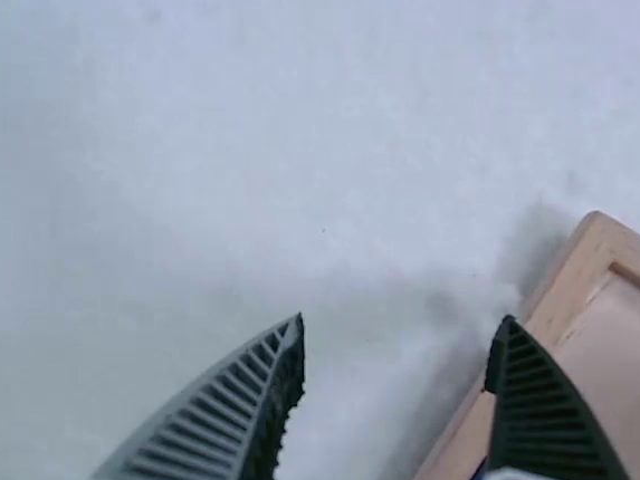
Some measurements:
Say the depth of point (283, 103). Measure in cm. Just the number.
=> 15.7
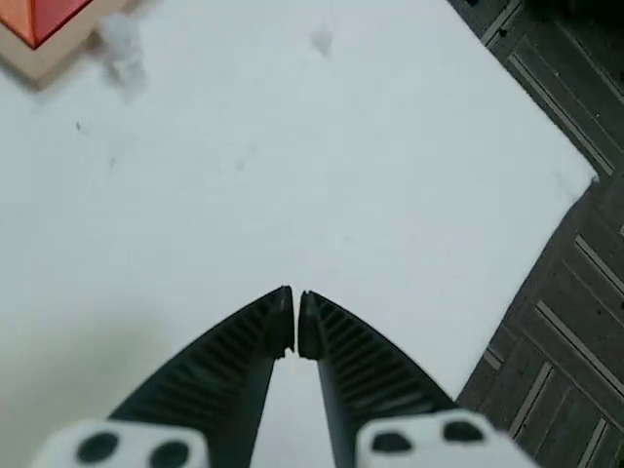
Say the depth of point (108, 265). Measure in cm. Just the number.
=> 19.2
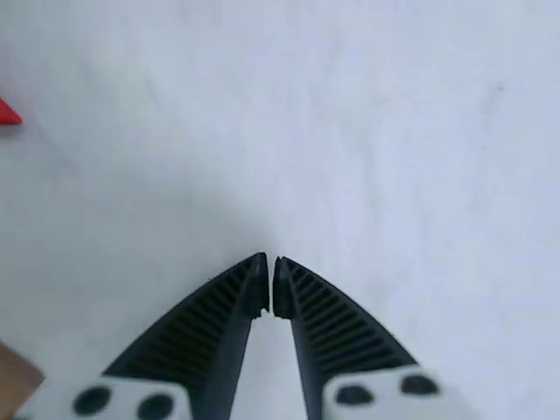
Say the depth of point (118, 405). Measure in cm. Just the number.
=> 7.3
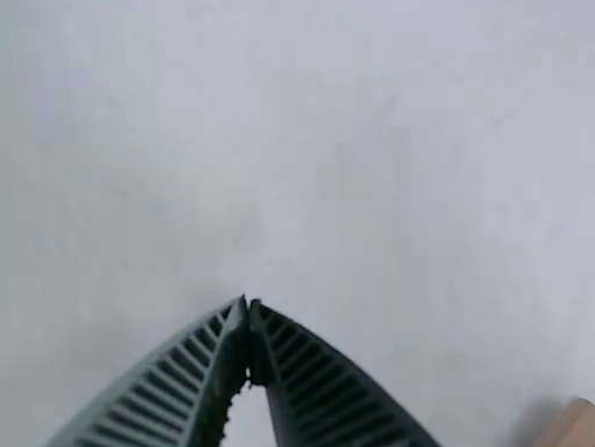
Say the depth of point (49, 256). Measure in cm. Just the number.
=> 15.9
